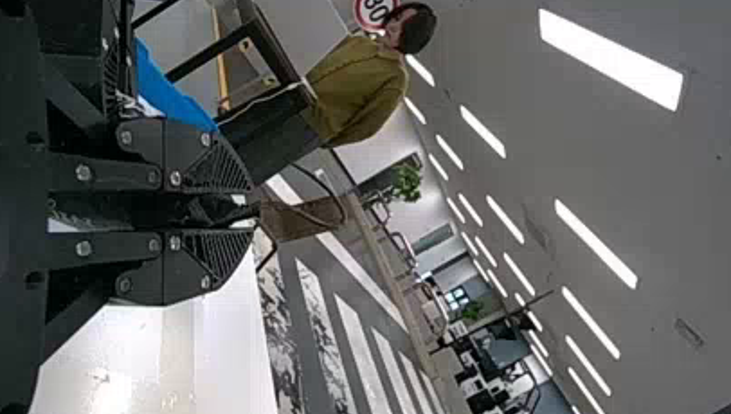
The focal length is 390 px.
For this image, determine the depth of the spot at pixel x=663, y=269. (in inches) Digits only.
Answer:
130
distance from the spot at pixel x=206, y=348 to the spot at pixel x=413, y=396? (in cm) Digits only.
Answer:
453
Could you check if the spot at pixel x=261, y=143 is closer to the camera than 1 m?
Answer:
No.
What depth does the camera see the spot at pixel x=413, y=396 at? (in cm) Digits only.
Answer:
446
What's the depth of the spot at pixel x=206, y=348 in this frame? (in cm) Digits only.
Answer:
47
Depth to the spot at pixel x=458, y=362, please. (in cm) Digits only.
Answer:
665
